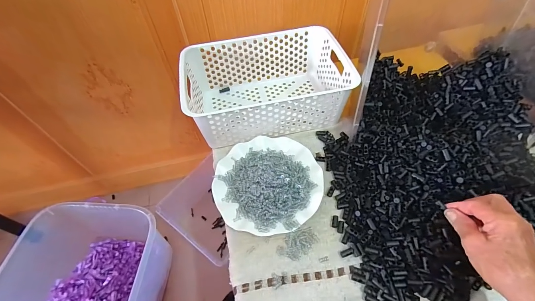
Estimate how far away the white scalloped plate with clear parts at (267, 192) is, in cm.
43.6
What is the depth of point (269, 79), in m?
0.474
